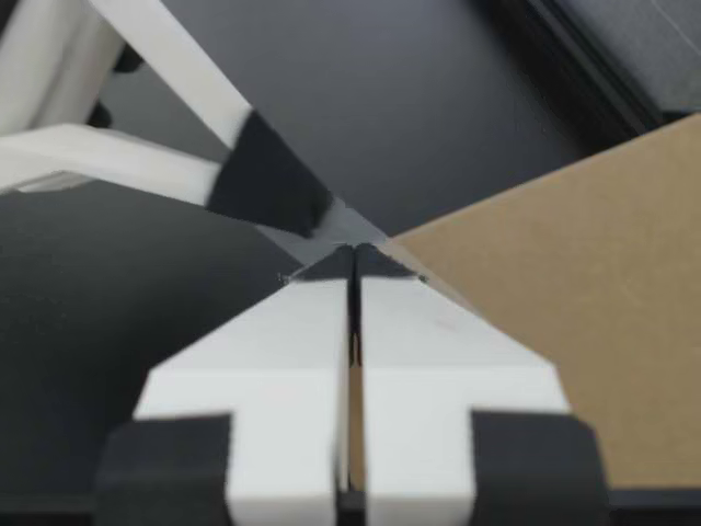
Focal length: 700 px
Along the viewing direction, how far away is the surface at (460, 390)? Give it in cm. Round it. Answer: 6
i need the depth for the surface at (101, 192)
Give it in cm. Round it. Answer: 33
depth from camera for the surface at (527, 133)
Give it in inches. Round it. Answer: 14
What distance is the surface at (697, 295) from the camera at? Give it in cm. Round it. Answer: 18
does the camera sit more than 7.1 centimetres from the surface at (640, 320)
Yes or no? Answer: yes
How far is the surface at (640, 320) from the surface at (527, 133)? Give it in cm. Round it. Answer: 21
